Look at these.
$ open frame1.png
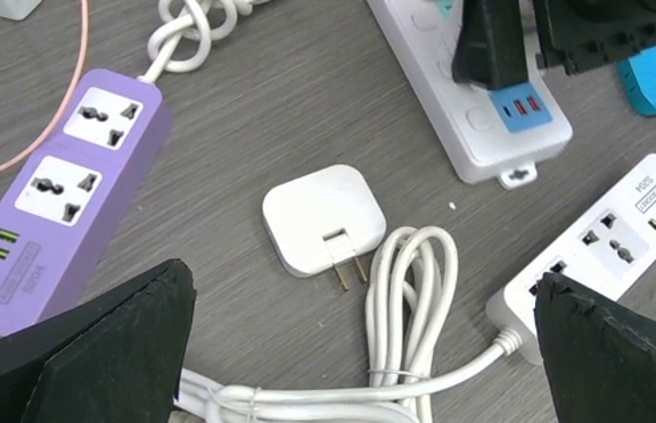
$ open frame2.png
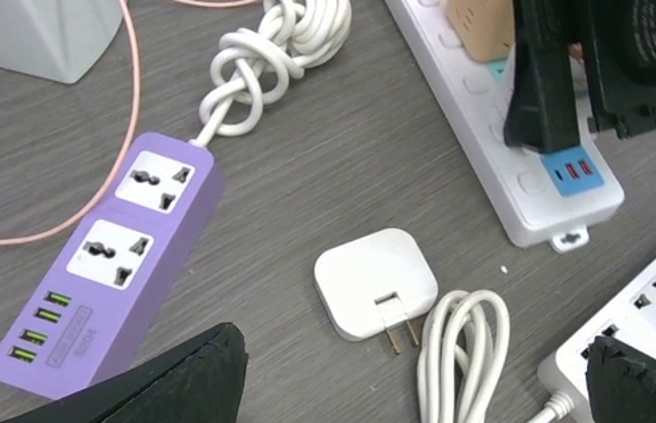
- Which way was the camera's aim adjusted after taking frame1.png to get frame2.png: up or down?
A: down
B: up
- B
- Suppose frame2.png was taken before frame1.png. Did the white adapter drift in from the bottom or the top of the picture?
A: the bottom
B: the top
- A
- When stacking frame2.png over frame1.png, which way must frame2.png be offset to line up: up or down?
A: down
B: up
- B
